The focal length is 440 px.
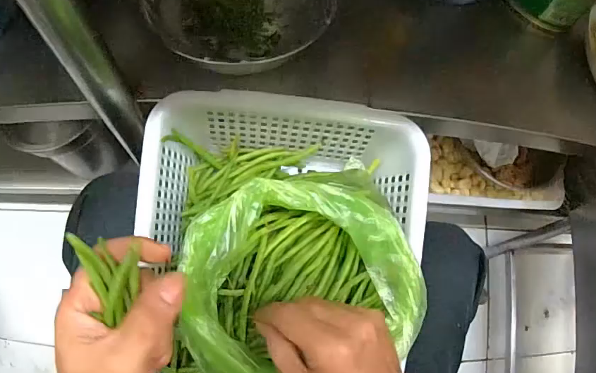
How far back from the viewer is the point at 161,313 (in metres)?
0.222

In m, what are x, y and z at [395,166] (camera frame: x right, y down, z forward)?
(0.101, -0.021, 0.444)

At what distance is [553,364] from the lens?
2.708 ft

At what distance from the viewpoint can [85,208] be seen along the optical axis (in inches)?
16.35

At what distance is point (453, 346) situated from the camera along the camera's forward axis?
0.407m

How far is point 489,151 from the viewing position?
0.602 metres

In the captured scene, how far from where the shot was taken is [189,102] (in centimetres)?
39.3

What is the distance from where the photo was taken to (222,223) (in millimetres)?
329

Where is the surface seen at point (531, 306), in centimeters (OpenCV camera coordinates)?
(54.8, 25.8, 87.5)

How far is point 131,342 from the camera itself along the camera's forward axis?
211 mm

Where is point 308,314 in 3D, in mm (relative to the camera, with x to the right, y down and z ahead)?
(9, 88, 294)

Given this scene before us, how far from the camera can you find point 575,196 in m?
0.672
